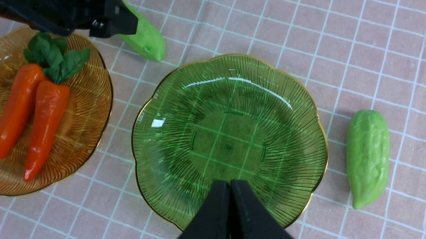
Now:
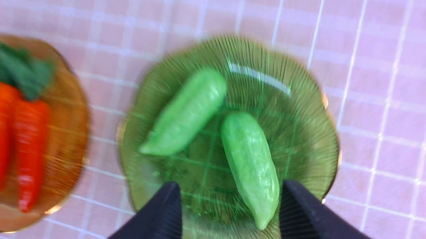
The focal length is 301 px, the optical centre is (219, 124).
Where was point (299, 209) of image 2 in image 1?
on the gripper
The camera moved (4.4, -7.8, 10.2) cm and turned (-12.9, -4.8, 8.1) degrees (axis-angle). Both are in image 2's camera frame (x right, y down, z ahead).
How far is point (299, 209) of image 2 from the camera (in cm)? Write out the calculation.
In image 1: it moves with the camera, so can't triangulate
Depth: about 9.3 cm
